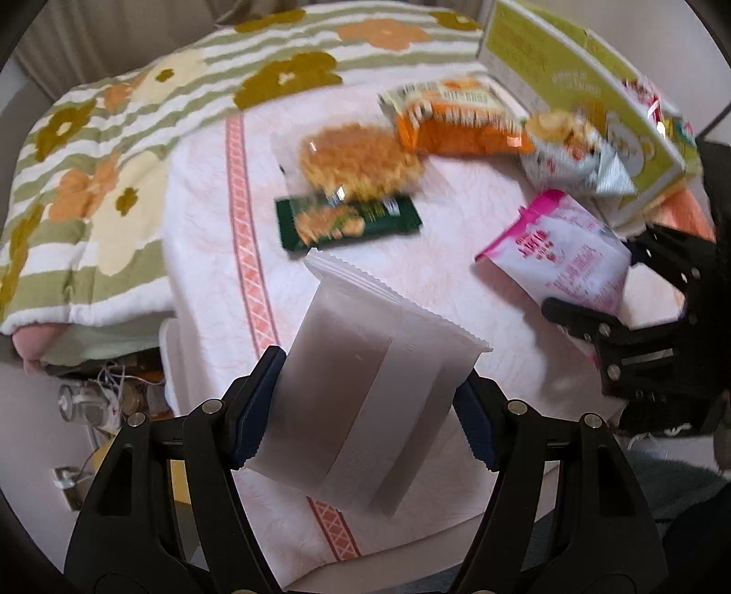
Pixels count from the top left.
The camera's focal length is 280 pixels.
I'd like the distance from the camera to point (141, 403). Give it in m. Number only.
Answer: 0.641
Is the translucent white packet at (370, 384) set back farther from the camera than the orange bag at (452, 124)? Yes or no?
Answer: no
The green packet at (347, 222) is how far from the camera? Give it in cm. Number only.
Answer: 18.9
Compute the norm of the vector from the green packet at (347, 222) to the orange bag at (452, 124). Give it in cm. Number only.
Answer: 11.8
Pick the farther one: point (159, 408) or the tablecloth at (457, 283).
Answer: point (159, 408)
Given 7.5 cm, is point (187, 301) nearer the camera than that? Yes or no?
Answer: no
